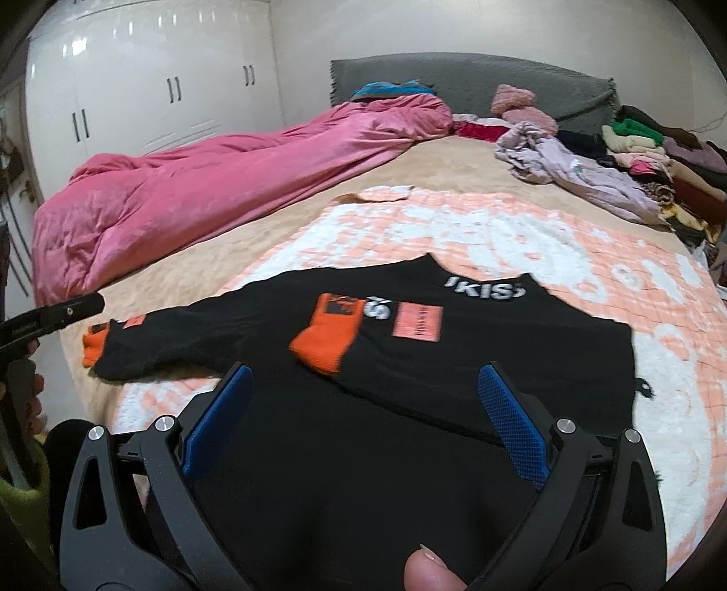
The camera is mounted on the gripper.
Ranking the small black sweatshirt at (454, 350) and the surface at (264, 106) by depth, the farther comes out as the surface at (264, 106).
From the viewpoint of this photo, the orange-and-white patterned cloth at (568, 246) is 38 cm away.
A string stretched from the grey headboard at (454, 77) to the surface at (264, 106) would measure 180 cm.
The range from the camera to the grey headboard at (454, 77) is 145 cm.
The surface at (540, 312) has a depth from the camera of 26 cm.
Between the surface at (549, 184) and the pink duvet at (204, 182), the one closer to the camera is the pink duvet at (204, 182).
